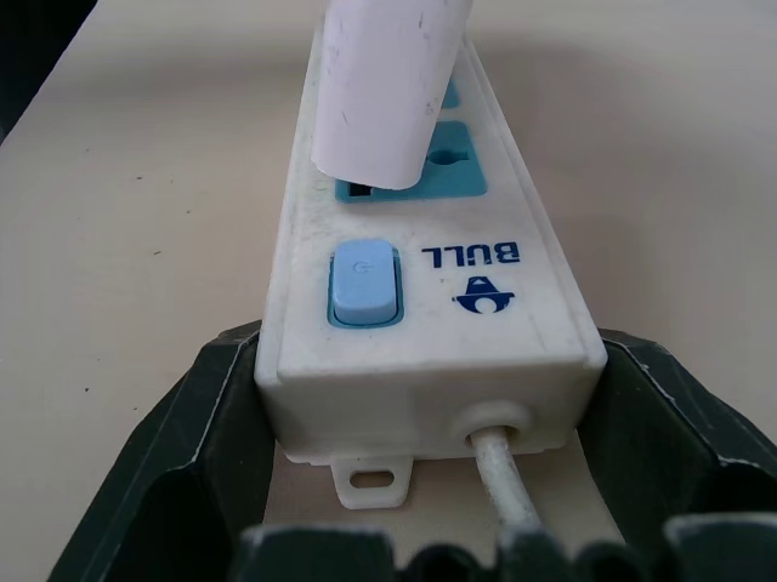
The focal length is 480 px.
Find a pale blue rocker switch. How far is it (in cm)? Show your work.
Position in the image: (362, 283)
Edges: (332, 282), (395, 282)
Size in the image = 395 - 332 = 63 px
Physical size ≈ 1.0 cm
Distance = focal length * physical size / size in the image = 480 * 1.0 / 63 = 7.6 cm
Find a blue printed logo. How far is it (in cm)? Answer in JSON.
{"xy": [482, 290], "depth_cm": 8.1}
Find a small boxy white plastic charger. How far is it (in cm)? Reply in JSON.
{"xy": [379, 85], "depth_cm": 8.1}
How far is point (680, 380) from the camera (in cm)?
6.7
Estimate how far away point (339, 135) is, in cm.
8.7
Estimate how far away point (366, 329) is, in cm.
7.6
